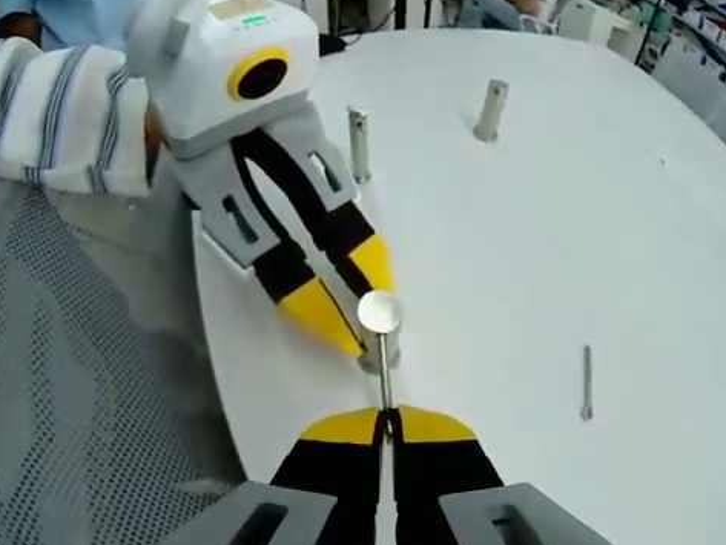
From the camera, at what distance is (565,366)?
0.18 m

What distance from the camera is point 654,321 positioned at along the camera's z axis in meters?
0.18

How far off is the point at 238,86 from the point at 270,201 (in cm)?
16.4

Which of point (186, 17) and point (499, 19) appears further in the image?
point (499, 19)

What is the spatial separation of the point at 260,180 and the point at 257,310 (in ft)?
0.42

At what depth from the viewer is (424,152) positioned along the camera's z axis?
286mm

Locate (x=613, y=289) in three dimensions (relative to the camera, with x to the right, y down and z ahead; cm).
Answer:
(20.0, 1.5, 20.3)

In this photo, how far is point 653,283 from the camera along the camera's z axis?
0.665 feet

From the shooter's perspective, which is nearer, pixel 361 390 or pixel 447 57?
pixel 361 390

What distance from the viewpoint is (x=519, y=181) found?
26.5cm

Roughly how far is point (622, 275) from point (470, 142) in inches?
7.68

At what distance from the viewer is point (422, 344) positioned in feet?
0.63

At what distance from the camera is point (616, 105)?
0.38 m

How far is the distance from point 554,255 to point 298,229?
0.20 meters

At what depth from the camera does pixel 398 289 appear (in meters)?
0.21

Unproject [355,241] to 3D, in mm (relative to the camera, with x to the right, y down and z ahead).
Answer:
(-4, -15, 162)

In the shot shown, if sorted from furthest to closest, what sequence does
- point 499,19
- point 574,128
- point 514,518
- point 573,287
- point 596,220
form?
1. point 499,19
2. point 574,128
3. point 596,220
4. point 573,287
5. point 514,518
